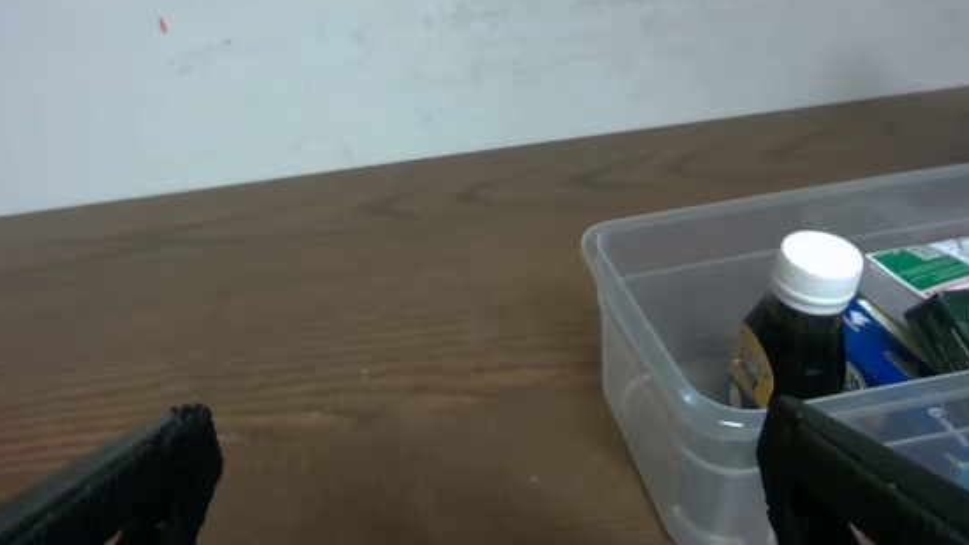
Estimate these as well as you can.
> Give me the side offset to the white cap at pixel (x=816, y=270), measured from the fingertips. Answer in mm.
right by 128 mm
> how far till the fingertips are even with the container at pixel (x=679, y=261)
Answer in mm.
about 189 mm
> How far away along the pointing direction is the white cap at pixel (x=816, y=270) from the gripper fingertips? Answer in mm.
about 113 mm
